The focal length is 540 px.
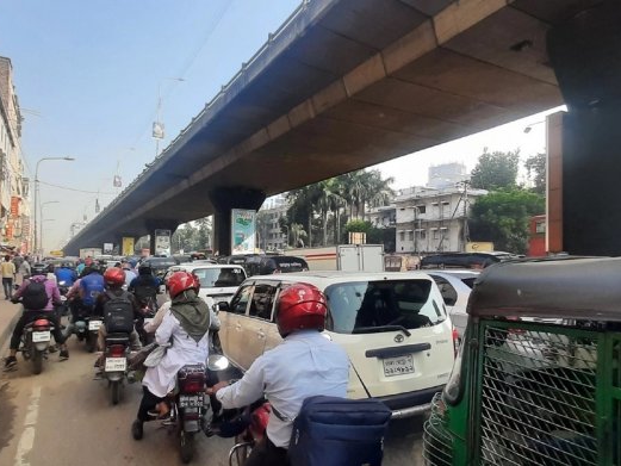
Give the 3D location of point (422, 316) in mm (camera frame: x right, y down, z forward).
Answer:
(1081, 804, 5085)

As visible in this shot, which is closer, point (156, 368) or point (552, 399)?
point (552, 399)

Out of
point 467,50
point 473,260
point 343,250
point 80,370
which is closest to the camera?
point 80,370

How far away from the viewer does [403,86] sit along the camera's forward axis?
43.0ft

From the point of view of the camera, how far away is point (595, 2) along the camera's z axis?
28.1 feet

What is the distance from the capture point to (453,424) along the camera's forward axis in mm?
2400

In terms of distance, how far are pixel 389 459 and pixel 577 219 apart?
6.97 meters

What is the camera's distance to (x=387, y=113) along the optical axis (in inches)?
610

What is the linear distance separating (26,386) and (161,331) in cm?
389

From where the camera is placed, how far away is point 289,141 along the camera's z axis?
19848mm

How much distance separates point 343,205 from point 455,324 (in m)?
50.5

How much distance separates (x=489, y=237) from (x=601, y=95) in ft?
166

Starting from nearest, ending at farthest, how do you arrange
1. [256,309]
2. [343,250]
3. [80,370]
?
[256,309], [80,370], [343,250]

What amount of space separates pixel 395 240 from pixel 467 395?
73262mm

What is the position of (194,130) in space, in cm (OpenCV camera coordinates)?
(-462, -413, 2200)

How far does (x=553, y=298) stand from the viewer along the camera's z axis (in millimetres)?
1887

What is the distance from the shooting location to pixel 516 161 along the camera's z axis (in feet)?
235

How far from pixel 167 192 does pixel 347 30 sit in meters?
28.3

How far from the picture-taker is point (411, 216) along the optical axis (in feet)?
234

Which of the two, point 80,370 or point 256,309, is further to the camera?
point 80,370

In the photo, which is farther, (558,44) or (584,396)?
(558,44)

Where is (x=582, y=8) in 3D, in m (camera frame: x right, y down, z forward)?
(4.63, -3.83, 8.78)

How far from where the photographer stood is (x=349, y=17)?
36.3ft
